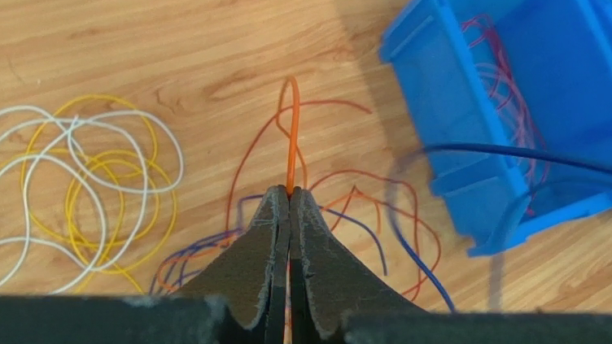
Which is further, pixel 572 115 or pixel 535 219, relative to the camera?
pixel 572 115

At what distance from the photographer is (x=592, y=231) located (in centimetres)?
53.8

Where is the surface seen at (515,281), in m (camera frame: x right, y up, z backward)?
(0.193, -0.101, -0.500)

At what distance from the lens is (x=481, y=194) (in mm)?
432

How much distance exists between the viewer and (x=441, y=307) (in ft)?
1.551

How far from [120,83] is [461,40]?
0.911 ft

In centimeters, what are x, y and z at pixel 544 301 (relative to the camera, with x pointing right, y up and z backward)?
(22.1, -12.0, -50.4)

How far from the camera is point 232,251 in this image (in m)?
0.099

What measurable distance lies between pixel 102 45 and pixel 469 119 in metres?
0.310

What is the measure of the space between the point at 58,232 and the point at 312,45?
27.2 centimetres

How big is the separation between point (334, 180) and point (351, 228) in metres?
0.044

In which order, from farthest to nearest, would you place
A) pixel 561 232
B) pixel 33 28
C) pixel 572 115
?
pixel 561 232
pixel 572 115
pixel 33 28

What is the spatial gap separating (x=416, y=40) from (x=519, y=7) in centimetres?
13.4

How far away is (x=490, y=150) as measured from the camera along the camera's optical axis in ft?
1.319

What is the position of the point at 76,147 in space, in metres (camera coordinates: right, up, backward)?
(-0.182, 0.019, -0.412)

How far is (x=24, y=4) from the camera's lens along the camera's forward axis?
0.424m

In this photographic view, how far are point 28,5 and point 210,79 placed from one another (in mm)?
162

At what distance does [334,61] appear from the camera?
496 millimetres

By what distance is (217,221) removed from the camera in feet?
1.417

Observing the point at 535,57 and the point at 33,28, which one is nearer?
the point at 33,28

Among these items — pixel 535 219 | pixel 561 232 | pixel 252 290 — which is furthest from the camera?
pixel 561 232

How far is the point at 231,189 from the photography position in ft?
1.442

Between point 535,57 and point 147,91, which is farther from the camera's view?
point 535,57
